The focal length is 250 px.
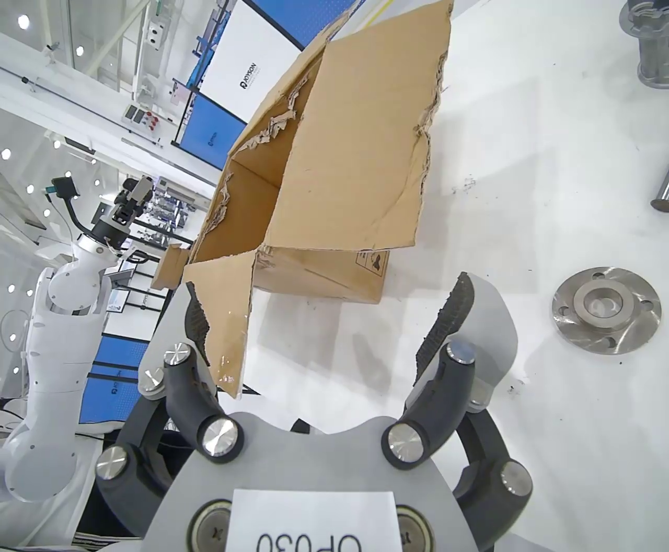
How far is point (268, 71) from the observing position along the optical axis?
115.27 inches

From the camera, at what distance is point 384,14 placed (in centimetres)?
202.5

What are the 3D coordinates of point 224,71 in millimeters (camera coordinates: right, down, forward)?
(-1162, -2453, 3017)

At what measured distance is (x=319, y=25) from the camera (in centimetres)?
237.9

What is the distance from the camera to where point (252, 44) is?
8.746ft

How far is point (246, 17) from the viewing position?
241.5 cm

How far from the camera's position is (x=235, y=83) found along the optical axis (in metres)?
3.15

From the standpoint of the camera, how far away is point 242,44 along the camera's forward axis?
2.68 m

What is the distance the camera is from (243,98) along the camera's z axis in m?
3.35
